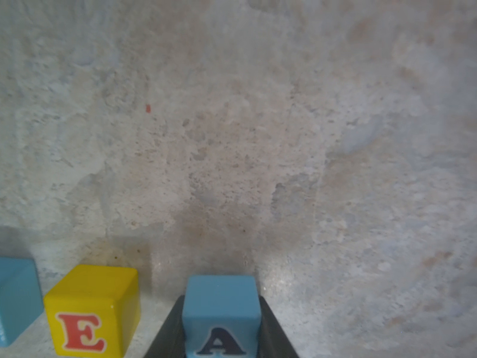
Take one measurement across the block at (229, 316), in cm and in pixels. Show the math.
True span ≈ 2.8 cm
Endpoints: (182, 316), (261, 316)
Span in the image = 261 − 182 = 79 px
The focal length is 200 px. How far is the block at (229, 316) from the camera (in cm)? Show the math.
Depth = focal length × true span / span in the image = 200 × 2.8 / 79 = 7.1 cm
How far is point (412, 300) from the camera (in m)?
0.091
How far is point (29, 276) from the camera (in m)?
0.088
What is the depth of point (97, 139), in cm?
7.5
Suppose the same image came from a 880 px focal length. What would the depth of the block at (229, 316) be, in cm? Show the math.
Depth = focal length × true span / span in the image = 880 × 2.8 / 79 = 31.2 cm
